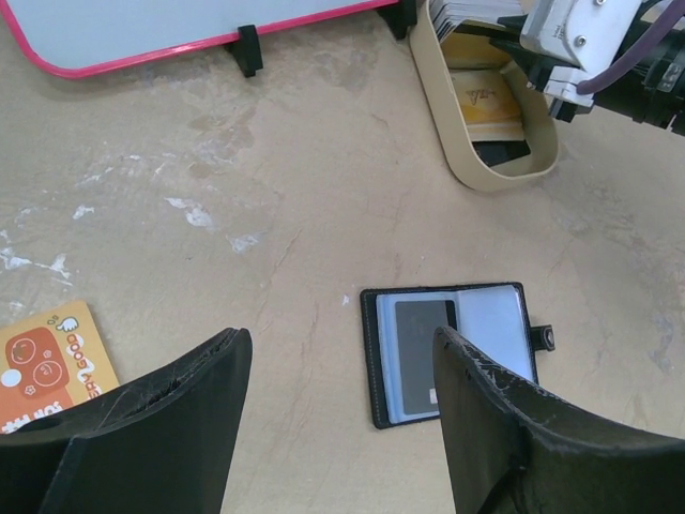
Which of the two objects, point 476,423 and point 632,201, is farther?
point 632,201

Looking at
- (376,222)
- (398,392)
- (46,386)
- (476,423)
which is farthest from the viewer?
(376,222)

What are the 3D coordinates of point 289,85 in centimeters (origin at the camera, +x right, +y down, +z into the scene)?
(-4.3, -14.1, 38.1)

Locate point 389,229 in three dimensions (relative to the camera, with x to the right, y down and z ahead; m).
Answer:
(0.039, -0.023, 0.381)

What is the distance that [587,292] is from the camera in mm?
435

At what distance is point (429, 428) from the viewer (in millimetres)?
355

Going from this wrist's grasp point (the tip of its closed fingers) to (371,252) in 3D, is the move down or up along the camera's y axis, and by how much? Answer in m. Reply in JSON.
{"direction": "up", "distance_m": 0.030}

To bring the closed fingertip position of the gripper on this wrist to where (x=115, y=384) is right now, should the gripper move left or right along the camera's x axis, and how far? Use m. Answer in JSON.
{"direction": "left", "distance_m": 0.138}

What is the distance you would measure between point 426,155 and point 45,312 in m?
0.311

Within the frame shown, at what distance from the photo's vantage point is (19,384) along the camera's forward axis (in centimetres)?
27.0

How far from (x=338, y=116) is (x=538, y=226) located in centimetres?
21.7

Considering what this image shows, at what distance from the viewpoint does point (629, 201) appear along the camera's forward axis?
19.04 inches

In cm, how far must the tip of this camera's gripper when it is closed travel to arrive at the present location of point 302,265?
20.6

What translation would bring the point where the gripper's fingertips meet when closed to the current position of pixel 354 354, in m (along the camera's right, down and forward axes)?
(0.010, 0.048, 0.200)

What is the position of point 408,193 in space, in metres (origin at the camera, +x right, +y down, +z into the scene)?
(0.057, -0.055, 0.395)

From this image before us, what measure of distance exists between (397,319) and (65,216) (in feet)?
0.789

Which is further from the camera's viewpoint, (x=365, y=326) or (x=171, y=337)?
(x=365, y=326)

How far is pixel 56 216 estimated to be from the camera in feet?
1.004

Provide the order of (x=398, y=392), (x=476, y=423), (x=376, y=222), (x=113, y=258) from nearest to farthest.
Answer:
(x=476, y=423)
(x=113, y=258)
(x=398, y=392)
(x=376, y=222)

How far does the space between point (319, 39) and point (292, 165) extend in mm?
123

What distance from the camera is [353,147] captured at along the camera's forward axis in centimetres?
38.7

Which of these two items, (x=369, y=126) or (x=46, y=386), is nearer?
(x=46, y=386)

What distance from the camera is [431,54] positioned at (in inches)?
15.49

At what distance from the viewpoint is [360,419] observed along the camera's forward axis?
339 millimetres

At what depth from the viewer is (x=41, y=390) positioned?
0.894ft

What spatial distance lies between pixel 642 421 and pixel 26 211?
0.539 m

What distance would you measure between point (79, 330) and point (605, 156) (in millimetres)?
513
